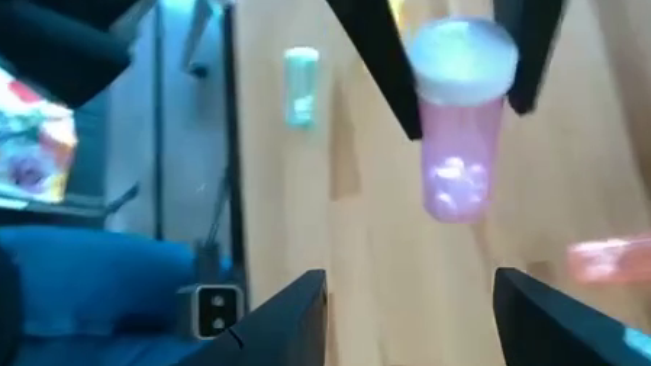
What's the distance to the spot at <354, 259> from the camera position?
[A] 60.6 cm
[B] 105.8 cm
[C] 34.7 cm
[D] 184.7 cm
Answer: [C] 34.7 cm
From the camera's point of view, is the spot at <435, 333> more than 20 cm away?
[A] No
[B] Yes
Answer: [B] Yes
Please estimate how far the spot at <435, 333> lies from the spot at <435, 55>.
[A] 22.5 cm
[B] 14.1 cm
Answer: [A] 22.5 cm
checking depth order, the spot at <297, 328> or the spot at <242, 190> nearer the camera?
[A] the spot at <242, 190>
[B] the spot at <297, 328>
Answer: [B] the spot at <297, 328>
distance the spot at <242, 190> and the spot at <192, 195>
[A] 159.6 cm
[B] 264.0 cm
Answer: [A] 159.6 cm
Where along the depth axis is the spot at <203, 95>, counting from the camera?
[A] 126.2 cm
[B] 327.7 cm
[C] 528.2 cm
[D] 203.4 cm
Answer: [D] 203.4 cm
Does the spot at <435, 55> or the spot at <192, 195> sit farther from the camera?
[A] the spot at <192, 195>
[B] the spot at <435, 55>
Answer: [A] the spot at <192, 195>
